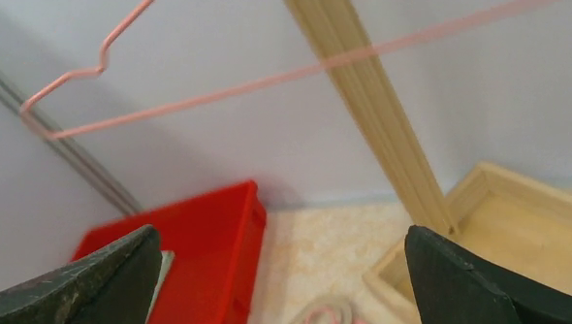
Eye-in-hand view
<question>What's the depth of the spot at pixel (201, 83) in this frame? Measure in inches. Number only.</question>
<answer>26.6</answer>
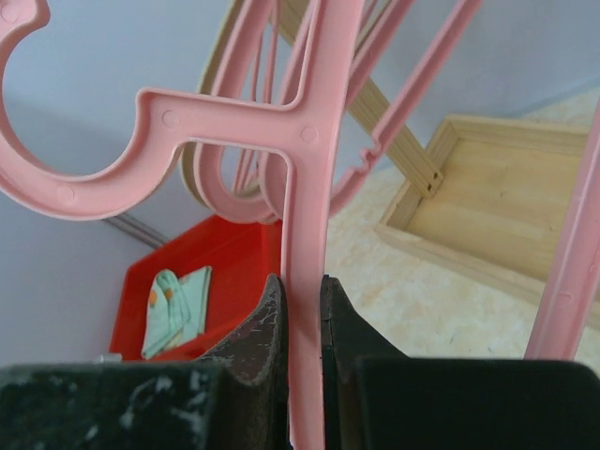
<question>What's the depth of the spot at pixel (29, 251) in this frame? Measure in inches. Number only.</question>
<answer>33.0</answer>
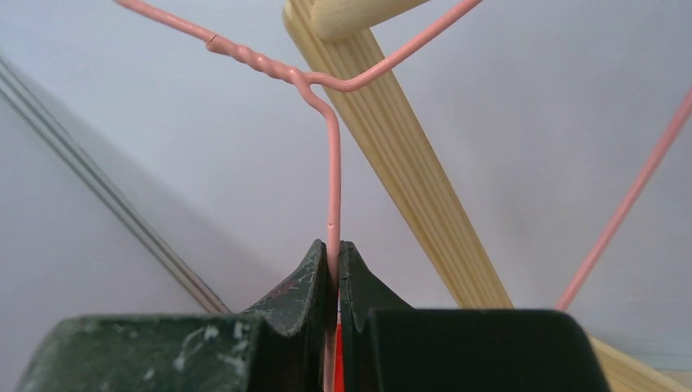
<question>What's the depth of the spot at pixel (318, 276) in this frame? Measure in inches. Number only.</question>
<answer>4.1</answer>
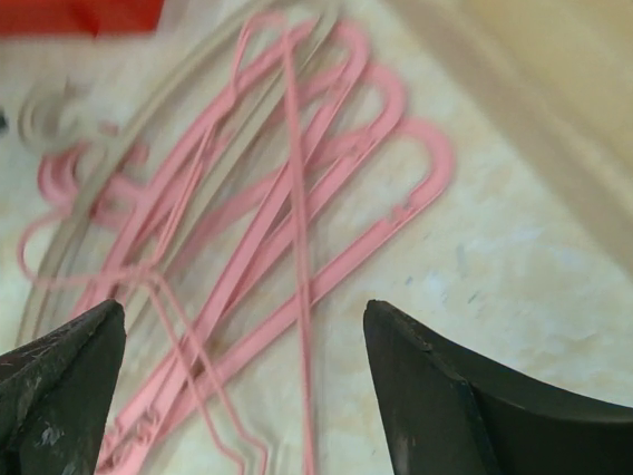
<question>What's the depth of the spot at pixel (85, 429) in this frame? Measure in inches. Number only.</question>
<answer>4.2</answer>
